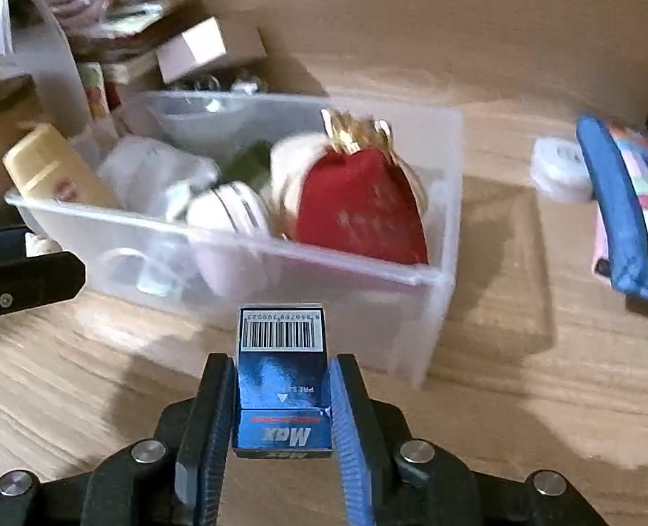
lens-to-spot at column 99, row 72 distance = 31.3 cm.
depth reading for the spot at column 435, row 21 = 32.5 cm.
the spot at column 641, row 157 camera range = 25.4 cm.
